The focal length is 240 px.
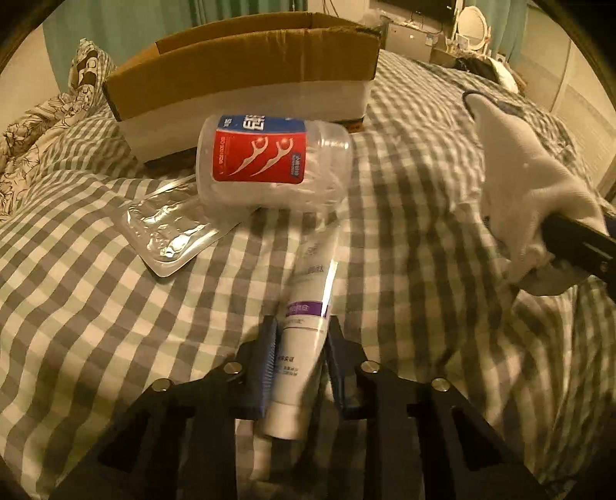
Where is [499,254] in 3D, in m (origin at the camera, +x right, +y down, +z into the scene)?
(0.139, -0.006, 0.120)

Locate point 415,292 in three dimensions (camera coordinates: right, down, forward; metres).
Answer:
(0.066, 0.017, 0.121)

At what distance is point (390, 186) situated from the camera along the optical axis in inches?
6.11

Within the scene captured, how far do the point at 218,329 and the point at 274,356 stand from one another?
0.037 metres

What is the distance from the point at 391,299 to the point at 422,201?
0.250 ft

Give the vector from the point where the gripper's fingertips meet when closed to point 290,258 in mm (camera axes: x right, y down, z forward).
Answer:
(-5, -37, 11)

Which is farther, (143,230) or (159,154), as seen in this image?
(159,154)

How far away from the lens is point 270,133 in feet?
0.371

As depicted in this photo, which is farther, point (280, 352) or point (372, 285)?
point (372, 285)

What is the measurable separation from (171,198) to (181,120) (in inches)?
2.51

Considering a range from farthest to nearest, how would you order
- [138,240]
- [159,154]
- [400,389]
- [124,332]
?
[159,154], [138,240], [124,332], [400,389]

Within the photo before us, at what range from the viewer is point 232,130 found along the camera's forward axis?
110 mm

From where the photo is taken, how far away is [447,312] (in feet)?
0.366

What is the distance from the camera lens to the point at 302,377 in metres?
0.092

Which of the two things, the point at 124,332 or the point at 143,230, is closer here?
the point at 124,332

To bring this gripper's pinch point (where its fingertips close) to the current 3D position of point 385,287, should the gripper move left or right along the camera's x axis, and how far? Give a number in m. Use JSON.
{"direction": "right", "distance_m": 0.049}

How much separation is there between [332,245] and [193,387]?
9.1 centimetres

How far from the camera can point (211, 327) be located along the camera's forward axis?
0.118 meters

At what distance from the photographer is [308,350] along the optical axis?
9.6 cm

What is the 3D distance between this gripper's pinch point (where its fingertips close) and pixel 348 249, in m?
0.053

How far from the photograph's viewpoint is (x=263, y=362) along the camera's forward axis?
84 millimetres

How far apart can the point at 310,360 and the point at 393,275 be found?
0.229 feet

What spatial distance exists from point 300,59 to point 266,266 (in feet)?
0.486

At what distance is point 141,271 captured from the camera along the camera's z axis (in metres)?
0.110

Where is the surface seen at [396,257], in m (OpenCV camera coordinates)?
(0.059, -0.004, 0.134)

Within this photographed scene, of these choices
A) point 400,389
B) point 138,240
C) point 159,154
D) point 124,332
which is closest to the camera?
point 400,389

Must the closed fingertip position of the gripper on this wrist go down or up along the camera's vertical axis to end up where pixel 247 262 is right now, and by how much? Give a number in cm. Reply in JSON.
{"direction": "up", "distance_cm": 3.5}
